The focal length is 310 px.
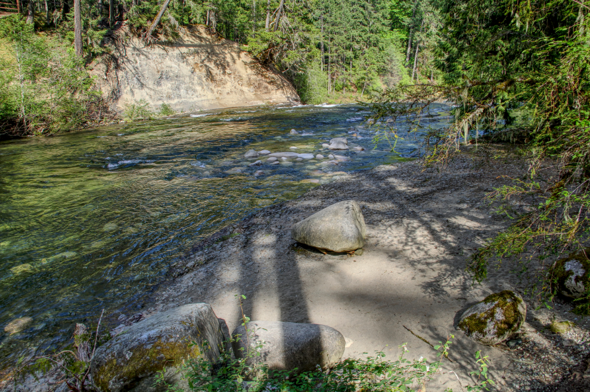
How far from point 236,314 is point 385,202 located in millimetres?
4614

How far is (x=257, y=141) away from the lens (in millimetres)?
15125

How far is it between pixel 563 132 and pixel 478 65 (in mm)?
3678

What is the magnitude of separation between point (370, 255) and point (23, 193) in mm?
9831

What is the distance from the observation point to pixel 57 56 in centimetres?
1941

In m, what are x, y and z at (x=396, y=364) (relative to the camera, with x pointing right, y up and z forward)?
(0.90, -1.51, 2.78)

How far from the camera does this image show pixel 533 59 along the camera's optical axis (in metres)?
4.70

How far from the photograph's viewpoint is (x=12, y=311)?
14.4 feet

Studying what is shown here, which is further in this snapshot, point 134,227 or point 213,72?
point 213,72

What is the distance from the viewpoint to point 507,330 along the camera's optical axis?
318 cm

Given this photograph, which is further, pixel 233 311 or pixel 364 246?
pixel 364 246

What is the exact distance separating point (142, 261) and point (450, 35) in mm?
12227

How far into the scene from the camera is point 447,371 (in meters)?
2.90

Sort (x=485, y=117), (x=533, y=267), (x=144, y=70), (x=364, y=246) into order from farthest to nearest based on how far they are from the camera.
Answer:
(x=144, y=70)
(x=364, y=246)
(x=533, y=267)
(x=485, y=117)

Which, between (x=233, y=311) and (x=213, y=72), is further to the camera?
(x=213, y=72)

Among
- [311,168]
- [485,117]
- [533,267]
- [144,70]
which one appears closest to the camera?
[485,117]

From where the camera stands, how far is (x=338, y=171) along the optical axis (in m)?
10.4

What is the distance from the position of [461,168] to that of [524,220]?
6618mm

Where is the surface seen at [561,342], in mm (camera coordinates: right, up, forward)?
(2584, -1423, 3016)

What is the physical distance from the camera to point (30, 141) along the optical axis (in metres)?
16.1

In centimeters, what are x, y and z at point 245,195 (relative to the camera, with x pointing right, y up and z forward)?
(-137, 2, 858)

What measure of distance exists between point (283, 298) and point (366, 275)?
4.23 feet

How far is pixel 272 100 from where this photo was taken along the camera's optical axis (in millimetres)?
32250
